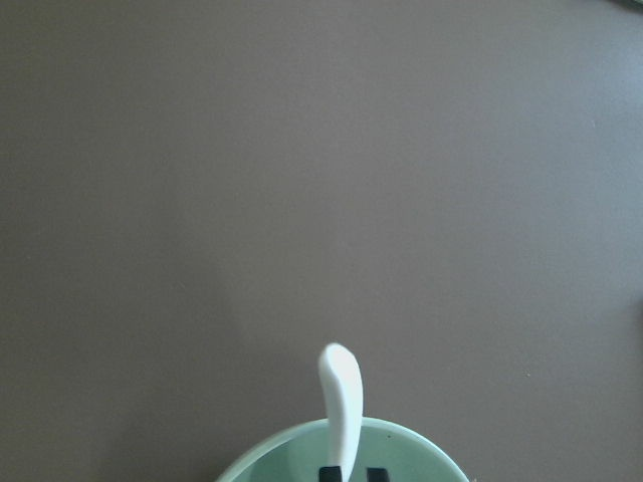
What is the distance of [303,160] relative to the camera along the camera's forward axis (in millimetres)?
260

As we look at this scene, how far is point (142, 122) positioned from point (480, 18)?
0.237m

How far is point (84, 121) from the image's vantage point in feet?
0.746

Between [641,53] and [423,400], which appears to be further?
[641,53]

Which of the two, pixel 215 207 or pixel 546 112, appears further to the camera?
pixel 546 112

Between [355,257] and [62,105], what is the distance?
165mm

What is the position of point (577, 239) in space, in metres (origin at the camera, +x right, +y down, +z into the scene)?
(0.171, -0.003, 0.312)

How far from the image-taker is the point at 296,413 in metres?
0.233

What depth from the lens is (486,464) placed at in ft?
0.855

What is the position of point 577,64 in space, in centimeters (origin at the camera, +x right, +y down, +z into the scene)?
(18.9, -13.3, 34.5)

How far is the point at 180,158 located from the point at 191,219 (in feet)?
0.107

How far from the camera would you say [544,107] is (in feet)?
1.067

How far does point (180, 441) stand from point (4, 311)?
3.78 inches

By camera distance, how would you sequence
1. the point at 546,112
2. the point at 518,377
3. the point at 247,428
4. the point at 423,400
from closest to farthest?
the point at 247,428
the point at 423,400
the point at 518,377
the point at 546,112

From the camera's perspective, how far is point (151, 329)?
0.719ft

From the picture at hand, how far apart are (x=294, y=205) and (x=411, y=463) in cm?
13.8

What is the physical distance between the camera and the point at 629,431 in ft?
0.971

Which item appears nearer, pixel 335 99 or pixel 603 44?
pixel 335 99

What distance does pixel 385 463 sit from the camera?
0.679 feet

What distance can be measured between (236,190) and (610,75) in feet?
0.993

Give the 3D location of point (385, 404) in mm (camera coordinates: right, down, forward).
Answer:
(34, 85, 248)

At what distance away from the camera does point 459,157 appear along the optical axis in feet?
0.966

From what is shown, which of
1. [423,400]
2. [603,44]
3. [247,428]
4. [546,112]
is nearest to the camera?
[247,428]
